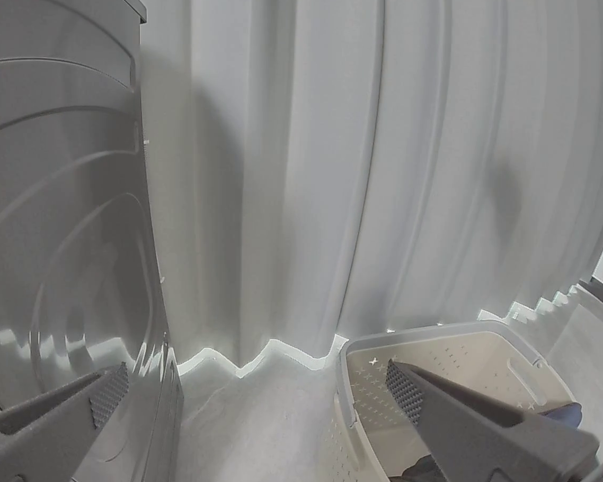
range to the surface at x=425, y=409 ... 82 millimetres
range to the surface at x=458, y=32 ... 558 millimetres
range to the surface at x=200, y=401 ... 622 millimetres
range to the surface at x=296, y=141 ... 599 millimetres
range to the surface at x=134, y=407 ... 276 millimetres
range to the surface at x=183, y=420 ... 561 millimetres
